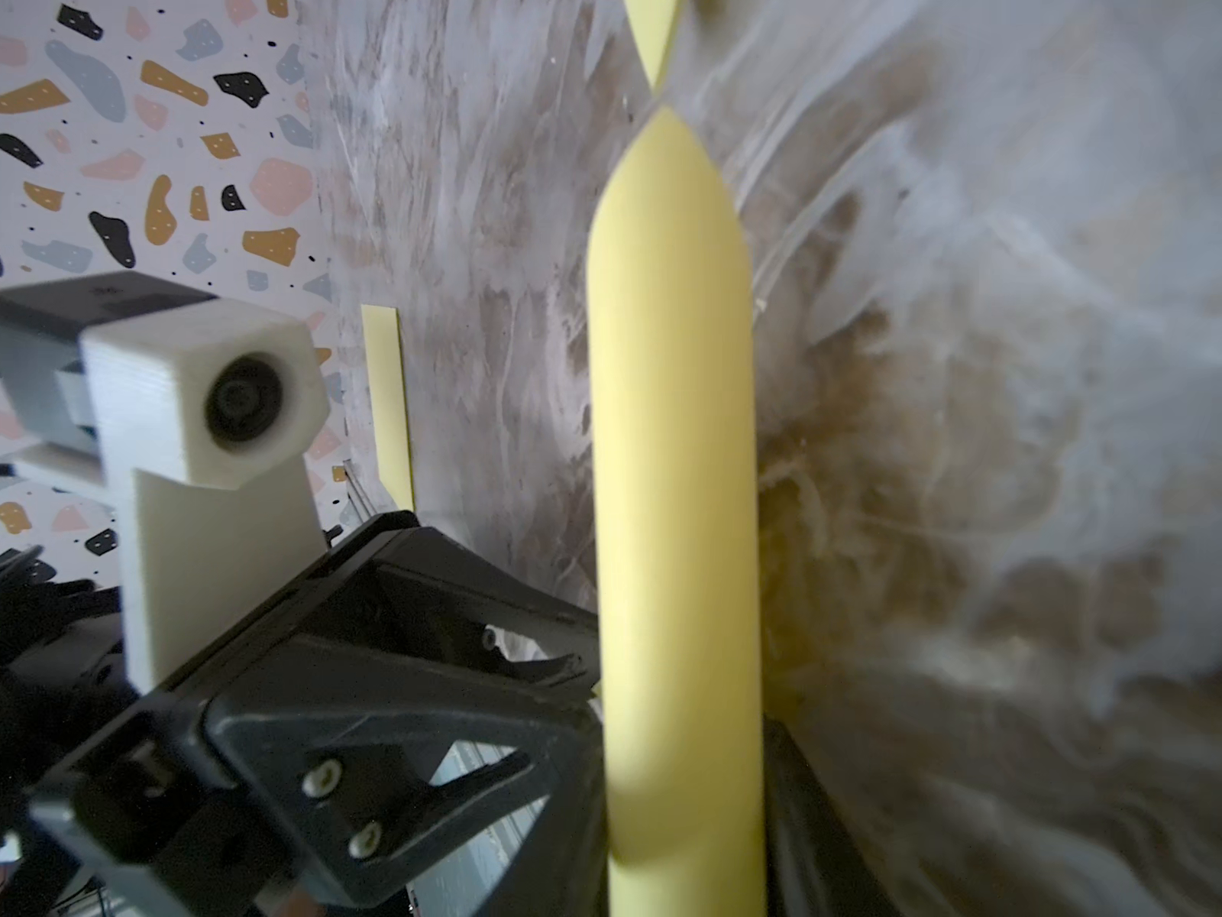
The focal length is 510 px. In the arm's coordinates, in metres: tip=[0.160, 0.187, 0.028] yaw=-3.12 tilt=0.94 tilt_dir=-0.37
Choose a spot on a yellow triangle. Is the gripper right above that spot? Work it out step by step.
Yellow triangle: at (649, 36)
Spot straight below the gripper: (760, 710)
Gap right in the picture ≈ -0.011 m
Gap up in the picture ≈ 0.117 m
Picture right, in the arm's axes = (cos(yaw), sin(yaw)) = (cos(-3.12), sin(-3.12)) = (-1.000, -0.022)
Picture up, in the arm's axes = (-sin(yaw), cos(yaw)) = (0.022, -1.000)
Move = gap right * picture right + gap up * picture up = -0.011 * (-1.000, -0.022) + 0.117 * (0.022, -1.000) = (0.014, -0.117) m
New position = tip + move = (0.160, 0.187) + (0.014, -0.117) = (0.174, 0.070) m
Length of the move = sqrt(0.014^2 + (-0.117)^2) = 0.118 m
Lined up (within 0.02 m)? 0.118 >= 0.02, so no
